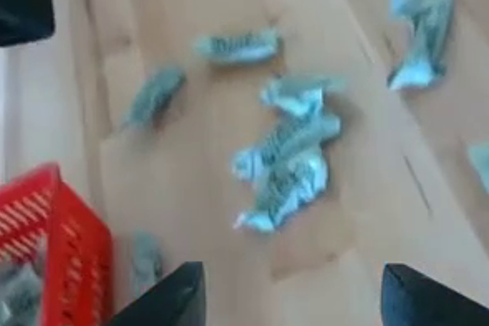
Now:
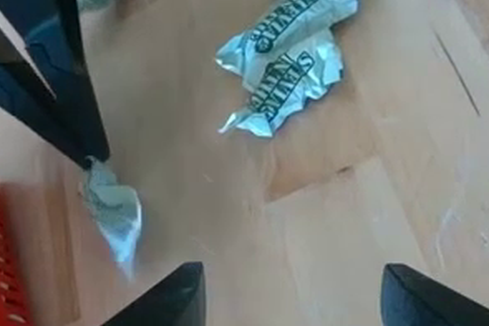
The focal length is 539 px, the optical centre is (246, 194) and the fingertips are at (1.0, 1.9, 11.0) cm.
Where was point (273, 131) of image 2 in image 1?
[275, 227]
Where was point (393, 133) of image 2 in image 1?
[367, 229]
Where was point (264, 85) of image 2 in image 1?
[268, 189]
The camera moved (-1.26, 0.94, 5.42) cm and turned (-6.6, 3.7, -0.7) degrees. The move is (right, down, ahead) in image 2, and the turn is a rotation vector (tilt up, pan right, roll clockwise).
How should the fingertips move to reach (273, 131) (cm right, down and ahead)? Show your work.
In image 1: (275, 227)
Lens distortion: small
Corrected for the turn = (275, 227) rotated by (6.6, -3.7, 0.7) degrees = (240, 165)
Parallax in y = 165 - 131 = 34 px
Pixels from centre = 165 - 194 = -29 px
Depth = (focal length · move down - pixels from centre · move ahead) / parallax = (539 · 0.94 - (-29) · 5.42) / 34 = (506.66 - (-157.18)) / 34 = 663.84 / 34 = 19.5 cm
Right of the camera = (x - centre x) · depth / focal length = (273 - 246) · 19.5 / 539 = 1.0 cm
Down from the camera = (y - centre y) · depth / focal length = (131 - 194) · 19.5 / 539 = -2.3 cm
From the fingertips = (right, down, depth) - fingertips = (1.0, -2.3, 19.5) - (1.0, 1.9, 11.0) = (0.0, -4.2, 8.5) cm
Would the fingertips close on that exact spot? no
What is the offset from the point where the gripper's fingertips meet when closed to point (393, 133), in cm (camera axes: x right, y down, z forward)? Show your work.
In image 1: (367, 229)
Lens distortion: small
Corrected for the turn = (367, 229) rotated by (6.6, -3.7, 0.7) degrees = (331, 168)
Parallax in x = 331 - 393 = -62 px
Pixels from centre = 331 - 246 = 85 px
Depth = (focal length · move right - pixels from centre · move ahead) / parallax = (539 · (-1.26) - 85 · 5.42) / (-62) = (-679.14 - 460.7) / (-62) = -1139.84 / (-62) = 18.4 cm
Right of the camera = (x - centre x) · depth / focal length = (393 - 246) · 18.4 / 539 = 5.0 cm
Down from the camera = (y - centre y) · depth / focal length = (133 - 194) · 18.4 / 539 = -2.1 cm
From the fingertips = (right, down, depth) - fingertips = (5.0, -2.1, 18.4) - (1.0, 1.9, 11.0) = (4.0, -4.0, 7.4) cm
Would the fingertips close on that exact spot? no
